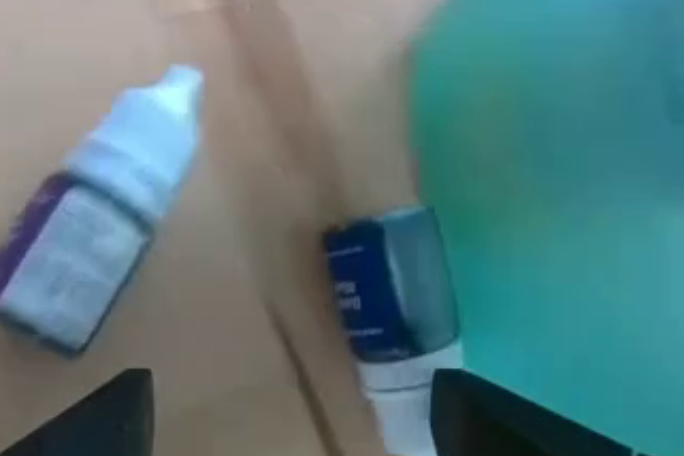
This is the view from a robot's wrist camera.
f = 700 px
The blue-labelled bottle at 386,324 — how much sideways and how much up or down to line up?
0.012 metres right / 0.011 metres up.
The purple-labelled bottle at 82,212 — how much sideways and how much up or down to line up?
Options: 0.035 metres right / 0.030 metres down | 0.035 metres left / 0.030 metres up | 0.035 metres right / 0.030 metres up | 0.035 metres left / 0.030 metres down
0.035 metres left / 0.030 metres up
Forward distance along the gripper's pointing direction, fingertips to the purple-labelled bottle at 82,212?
0.005 metres.
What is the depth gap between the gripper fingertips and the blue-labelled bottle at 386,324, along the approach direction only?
0.007 metres.
